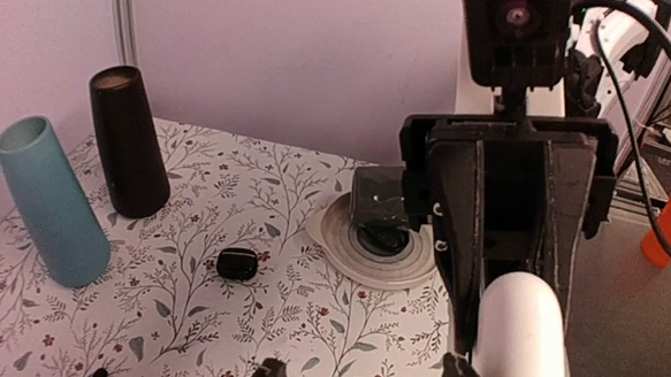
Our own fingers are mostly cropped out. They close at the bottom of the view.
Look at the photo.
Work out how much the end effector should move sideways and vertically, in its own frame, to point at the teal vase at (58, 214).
Left: 34.2 cm / down: 9.8 cm.
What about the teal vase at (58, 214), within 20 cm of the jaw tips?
Nope.
